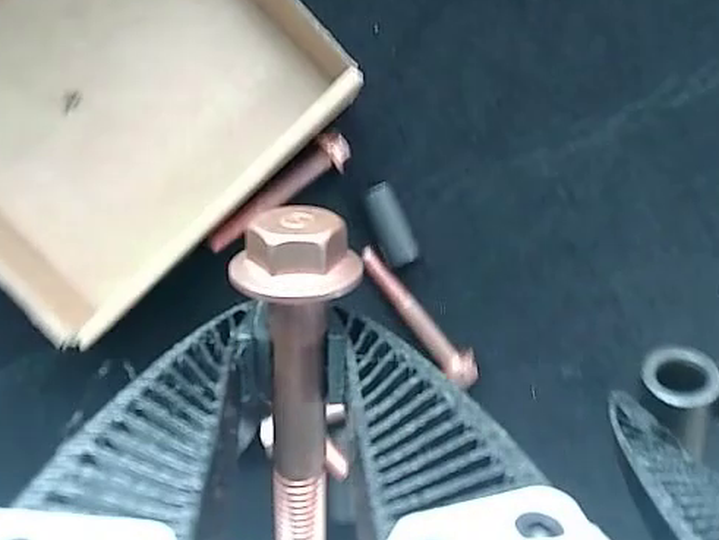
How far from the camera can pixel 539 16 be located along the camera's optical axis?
1.022 feet

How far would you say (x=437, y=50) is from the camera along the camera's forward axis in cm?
30.3

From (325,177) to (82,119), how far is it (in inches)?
4.08

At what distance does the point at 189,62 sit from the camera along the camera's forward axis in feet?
0.902

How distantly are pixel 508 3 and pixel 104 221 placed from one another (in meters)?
0.208

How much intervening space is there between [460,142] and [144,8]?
15.0cm

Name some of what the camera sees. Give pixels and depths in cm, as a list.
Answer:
- cardboard box (88,78): 26.8 cm

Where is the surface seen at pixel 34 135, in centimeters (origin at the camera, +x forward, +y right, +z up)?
(26.5, -13.1, 5.4)

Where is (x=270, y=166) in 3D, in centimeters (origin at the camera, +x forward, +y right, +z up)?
(25.2, -3.4, 4.0)

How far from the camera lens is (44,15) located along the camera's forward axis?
10.41 inches

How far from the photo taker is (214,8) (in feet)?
0.904

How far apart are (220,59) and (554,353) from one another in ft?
0.658

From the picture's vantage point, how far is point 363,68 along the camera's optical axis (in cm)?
29.7

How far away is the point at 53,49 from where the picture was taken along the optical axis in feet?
0.871

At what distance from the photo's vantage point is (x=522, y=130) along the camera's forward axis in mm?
311
